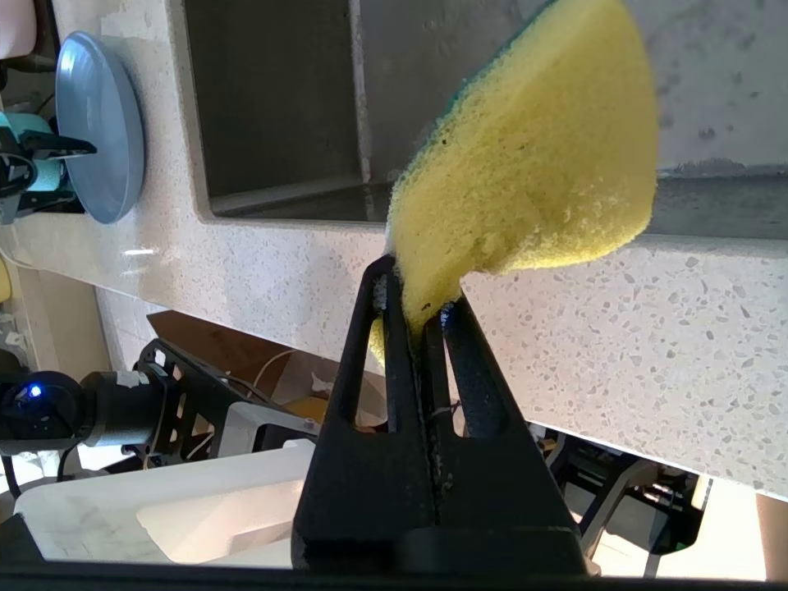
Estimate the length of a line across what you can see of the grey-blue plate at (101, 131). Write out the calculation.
Real span ≈ 19.2 cm
Edge pixels: (79, 31), (120, 218)
Span in the image = √((120 − 79)² + (218 − 31)²) = 191 px
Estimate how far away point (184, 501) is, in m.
0.34
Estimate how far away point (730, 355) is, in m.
0.21
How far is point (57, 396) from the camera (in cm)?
54.9
